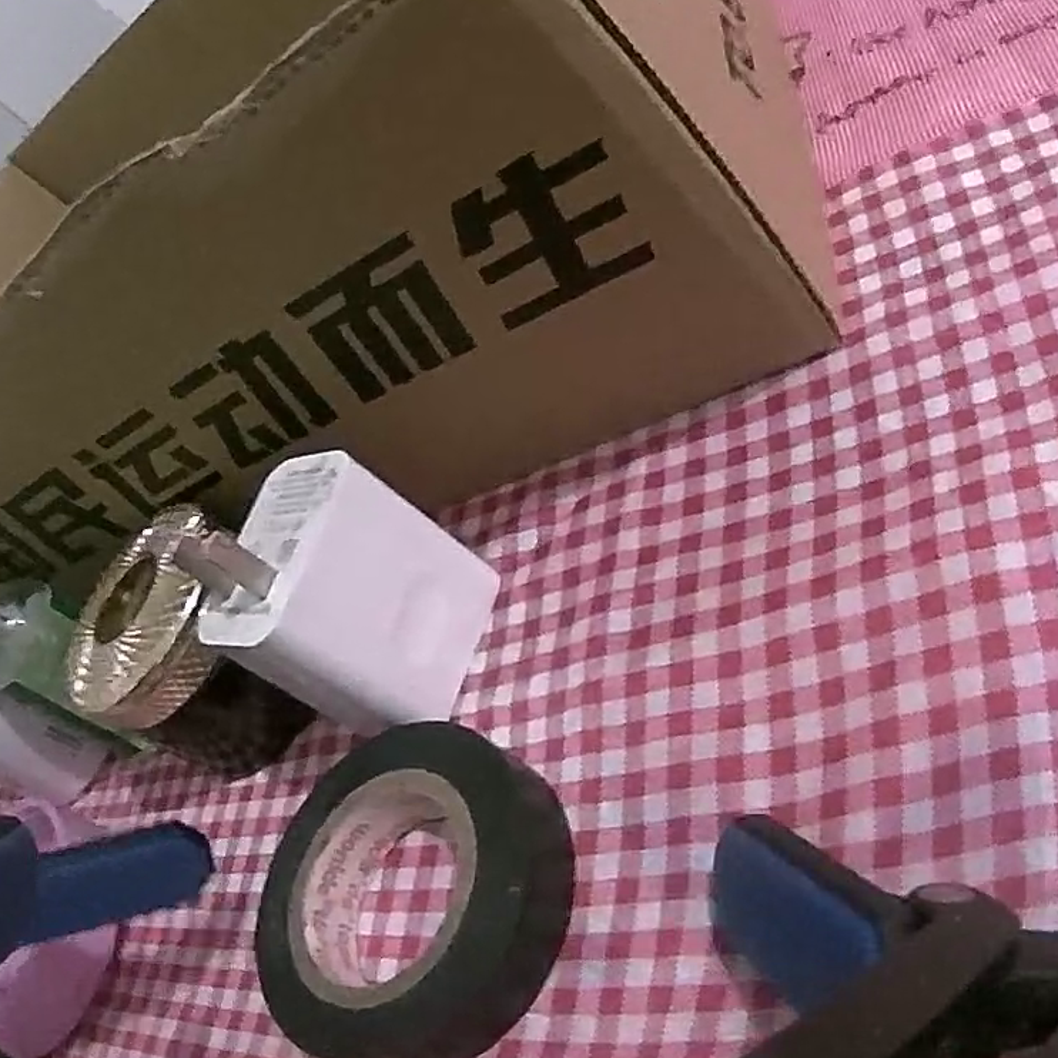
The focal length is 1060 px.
1. With the cardboard box at (441, 180) as the fixed target, is the white charger moved down or up in the image? Format: JSON
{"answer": "up"}
2. Does the white charger have a width above 7 cm? Format: JSON
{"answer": false}
3. camera fixed. does the white charger move left or right to get centred horizontally? Format: JSON
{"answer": "right"}
